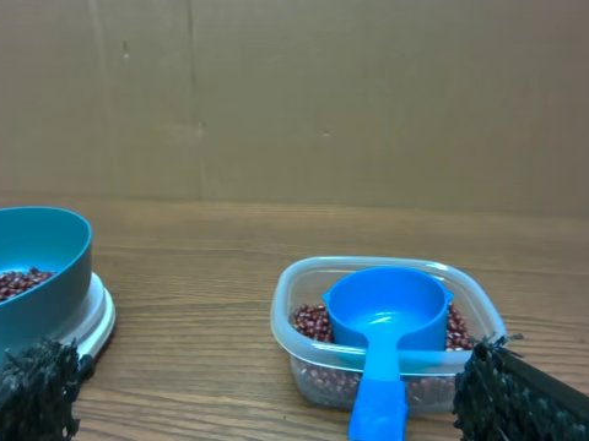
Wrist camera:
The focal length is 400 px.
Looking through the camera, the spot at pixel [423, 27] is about 20.5 inches away.
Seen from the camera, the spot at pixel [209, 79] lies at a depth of 22.1 inches.
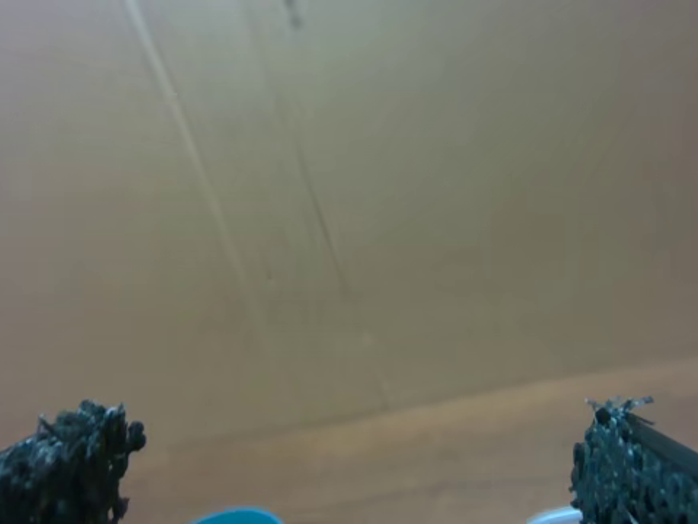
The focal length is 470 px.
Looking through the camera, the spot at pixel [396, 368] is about 25.3 inches away.
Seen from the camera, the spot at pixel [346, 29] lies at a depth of 20.9 inches.
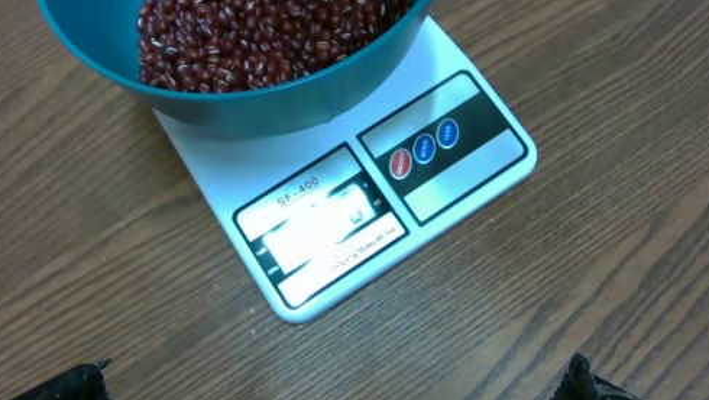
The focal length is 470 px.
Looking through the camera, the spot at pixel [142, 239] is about 9.7 inches away.
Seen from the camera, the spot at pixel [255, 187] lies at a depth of 9.2 inches.
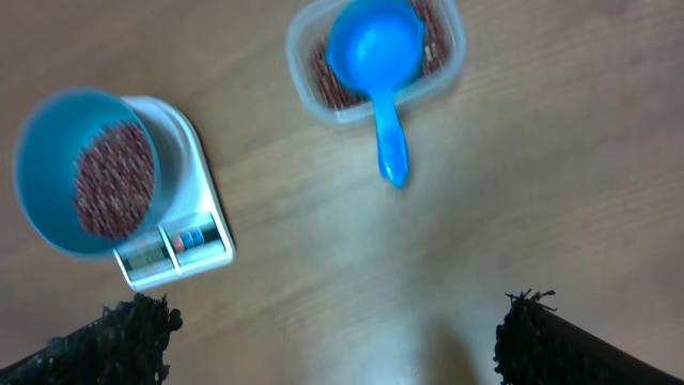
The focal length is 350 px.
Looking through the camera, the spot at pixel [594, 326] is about 14.1 inches away.
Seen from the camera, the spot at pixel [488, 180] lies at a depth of 14.7 inches.
